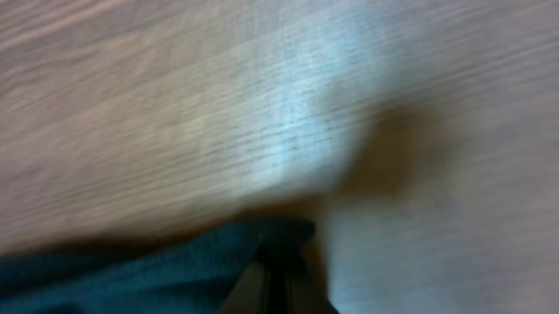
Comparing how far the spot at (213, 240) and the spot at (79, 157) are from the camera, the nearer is the spot at (213, 240).
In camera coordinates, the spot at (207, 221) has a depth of 134 millimetres.
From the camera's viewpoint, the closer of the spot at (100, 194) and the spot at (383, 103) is the spot at (383, 103).
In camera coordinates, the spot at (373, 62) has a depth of 106 millimetres.
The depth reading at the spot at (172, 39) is 124 millimetres.
